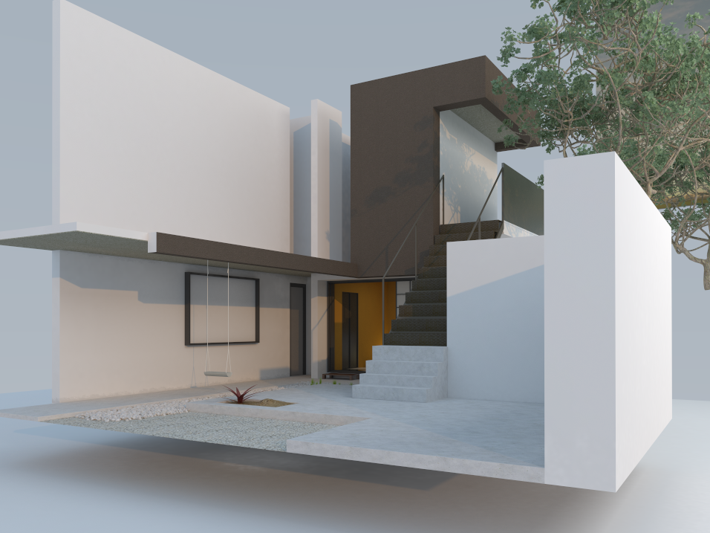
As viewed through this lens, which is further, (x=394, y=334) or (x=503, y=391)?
(x=394, y=334)

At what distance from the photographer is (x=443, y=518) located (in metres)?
5.94

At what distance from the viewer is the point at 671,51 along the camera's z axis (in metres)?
9.61

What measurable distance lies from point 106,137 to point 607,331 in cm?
831

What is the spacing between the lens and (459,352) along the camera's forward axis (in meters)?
9.33

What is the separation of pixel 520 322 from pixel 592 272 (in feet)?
14.4

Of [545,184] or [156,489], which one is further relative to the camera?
[156,489]

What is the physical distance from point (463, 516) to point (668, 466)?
3701 millimetres

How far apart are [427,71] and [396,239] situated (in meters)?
3.09

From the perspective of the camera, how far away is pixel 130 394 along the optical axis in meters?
10.3

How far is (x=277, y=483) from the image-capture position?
7260 millimetres

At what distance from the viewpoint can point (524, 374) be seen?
8839 millimetres

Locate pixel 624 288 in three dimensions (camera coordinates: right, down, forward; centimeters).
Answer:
(202, 17, 494)

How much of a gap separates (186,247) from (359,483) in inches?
154

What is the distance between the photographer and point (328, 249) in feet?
46.0

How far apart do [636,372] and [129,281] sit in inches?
307

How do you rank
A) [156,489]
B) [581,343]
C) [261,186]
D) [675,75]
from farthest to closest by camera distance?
[261,186]
[675,75]
[156,489]
[581,343]

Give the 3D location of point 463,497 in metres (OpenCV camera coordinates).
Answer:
(1.14, 2.40, 6.67)

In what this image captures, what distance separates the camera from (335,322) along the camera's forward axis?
14122mm

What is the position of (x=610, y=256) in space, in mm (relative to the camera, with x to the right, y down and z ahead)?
(1772, -64, 4604)

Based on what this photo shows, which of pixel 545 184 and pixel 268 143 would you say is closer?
pixel 545 184

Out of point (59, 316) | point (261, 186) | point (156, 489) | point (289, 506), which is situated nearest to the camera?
point (289, 506)

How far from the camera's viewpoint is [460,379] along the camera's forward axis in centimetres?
929
